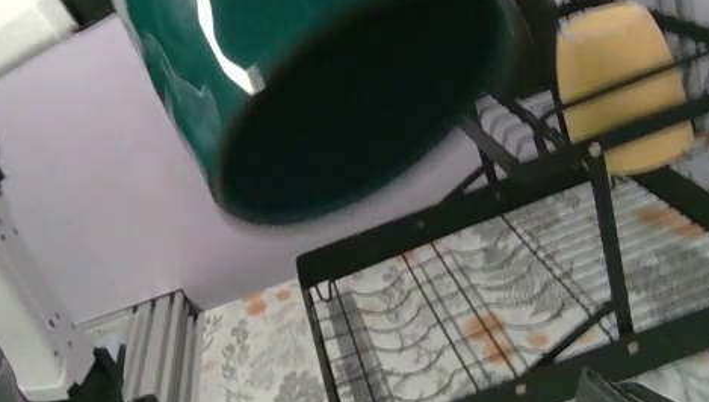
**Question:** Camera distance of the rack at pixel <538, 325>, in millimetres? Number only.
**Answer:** 675

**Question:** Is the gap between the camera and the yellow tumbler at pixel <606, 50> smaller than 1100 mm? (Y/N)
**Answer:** Y

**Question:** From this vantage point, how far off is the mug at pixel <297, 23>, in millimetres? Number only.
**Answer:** 127

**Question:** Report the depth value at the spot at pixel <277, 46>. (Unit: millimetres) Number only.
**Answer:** 127

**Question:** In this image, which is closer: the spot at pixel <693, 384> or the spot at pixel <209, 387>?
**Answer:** spot at pixel <693, 384>

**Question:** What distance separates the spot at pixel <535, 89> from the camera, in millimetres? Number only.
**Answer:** 644

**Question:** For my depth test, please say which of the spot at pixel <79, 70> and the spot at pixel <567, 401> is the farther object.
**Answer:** spot at pixel <79, 70>

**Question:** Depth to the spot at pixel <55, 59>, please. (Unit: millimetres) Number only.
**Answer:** 748

